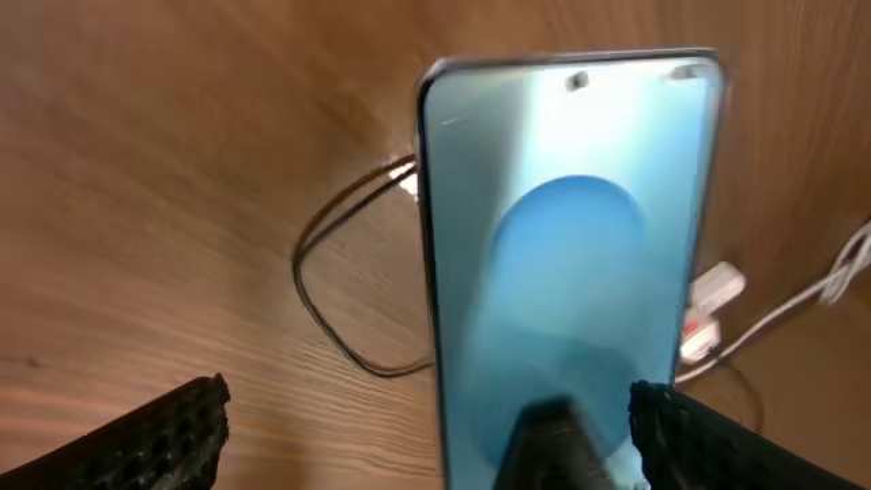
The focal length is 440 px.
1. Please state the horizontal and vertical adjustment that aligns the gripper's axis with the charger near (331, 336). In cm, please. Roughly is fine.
7 left and 11 down
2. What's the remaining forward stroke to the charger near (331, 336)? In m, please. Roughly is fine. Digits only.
0.17
